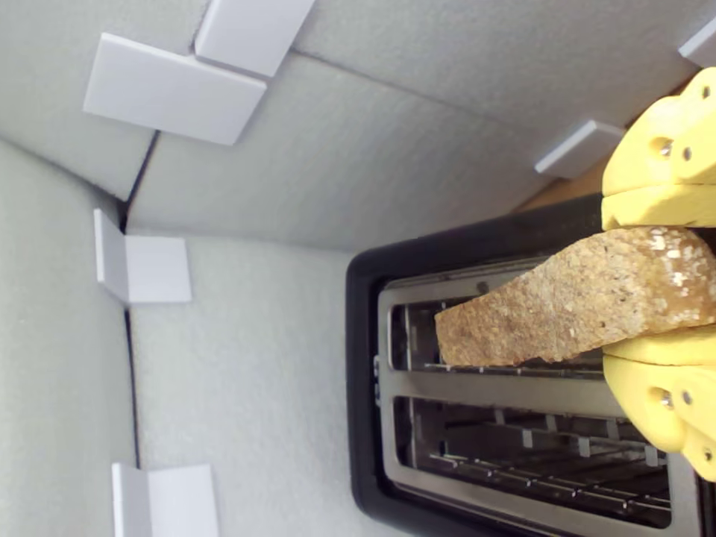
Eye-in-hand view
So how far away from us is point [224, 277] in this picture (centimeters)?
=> 58.9 cm.
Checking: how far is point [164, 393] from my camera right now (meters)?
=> 0.500 m.
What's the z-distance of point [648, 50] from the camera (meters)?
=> 0.496 m.
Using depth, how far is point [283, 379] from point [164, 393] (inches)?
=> 5.1 in.
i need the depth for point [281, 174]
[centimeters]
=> 53.2 cm.
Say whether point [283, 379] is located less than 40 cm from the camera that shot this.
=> No.
